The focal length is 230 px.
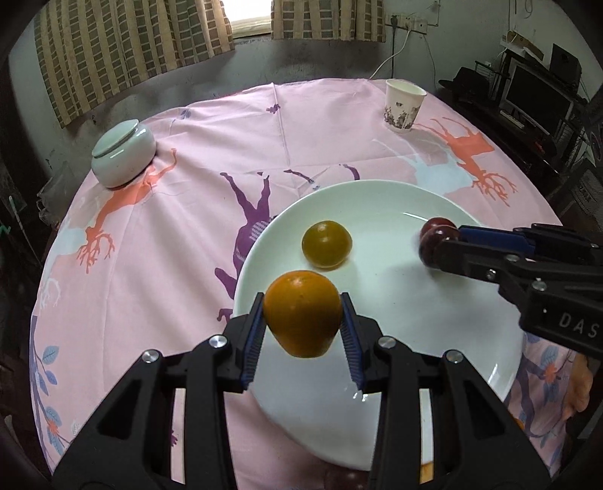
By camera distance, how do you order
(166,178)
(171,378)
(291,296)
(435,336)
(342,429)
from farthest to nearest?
1. (166,178)
2. (435,336)
3. (342,429)
4. (291,296)
5. (171,378)

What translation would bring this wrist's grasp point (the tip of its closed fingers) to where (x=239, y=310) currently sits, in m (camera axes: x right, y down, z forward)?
(-0.043, 0.016, 0.025)

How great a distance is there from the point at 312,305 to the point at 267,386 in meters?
0.08

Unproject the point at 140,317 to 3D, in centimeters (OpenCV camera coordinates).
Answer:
(-16.3, 7.9, 18.3)

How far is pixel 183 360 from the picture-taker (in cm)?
7.0

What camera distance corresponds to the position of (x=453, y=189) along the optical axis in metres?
0.26

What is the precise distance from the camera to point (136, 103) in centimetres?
71.9

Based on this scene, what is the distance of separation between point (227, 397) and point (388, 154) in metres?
0.35

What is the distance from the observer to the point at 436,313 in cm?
17.2

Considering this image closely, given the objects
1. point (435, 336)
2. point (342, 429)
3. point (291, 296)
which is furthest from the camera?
point (435, 336)

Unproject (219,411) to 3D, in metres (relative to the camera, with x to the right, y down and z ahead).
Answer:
(-0.022, 0.047, 0.048)

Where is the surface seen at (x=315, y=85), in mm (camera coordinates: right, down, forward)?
(35, -374, 475)

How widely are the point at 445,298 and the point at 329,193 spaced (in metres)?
0.15

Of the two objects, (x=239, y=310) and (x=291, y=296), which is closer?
(x=291, y=296)

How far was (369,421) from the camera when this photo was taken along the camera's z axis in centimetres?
12.6

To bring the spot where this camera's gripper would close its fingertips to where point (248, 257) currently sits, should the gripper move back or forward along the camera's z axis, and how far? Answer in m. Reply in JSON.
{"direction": "forward", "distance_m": 0.049}

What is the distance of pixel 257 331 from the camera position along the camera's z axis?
3.61 inches

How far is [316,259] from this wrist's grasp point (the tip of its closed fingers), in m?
0.06

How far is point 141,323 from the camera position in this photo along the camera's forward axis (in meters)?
0.18

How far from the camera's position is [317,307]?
0.315 feet

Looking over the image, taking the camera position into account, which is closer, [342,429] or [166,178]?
[342,429]

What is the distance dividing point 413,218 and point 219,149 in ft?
0.98

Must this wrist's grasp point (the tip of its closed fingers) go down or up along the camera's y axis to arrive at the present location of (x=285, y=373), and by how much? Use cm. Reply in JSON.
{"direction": "down", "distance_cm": 6.2}

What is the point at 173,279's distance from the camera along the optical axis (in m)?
0.21

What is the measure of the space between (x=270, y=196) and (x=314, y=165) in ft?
0.27

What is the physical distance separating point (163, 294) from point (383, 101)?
20.52 inches
